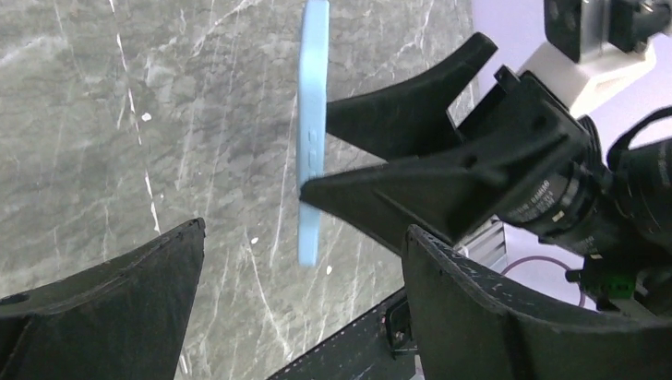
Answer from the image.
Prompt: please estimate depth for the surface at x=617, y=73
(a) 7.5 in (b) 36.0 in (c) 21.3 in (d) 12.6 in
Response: (a) 7.5 in

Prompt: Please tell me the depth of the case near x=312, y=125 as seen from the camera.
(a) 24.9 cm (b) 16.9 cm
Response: (b) 16.9 cm

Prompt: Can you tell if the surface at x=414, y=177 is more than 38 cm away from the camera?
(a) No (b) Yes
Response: (a) No

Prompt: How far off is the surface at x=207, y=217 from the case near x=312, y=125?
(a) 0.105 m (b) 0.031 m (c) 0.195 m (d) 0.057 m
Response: (c) 0.195 m

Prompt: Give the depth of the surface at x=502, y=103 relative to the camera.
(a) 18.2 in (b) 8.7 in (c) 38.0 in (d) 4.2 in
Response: (b) 8.7 in

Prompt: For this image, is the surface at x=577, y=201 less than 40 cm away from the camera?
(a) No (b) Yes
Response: (b) Yes

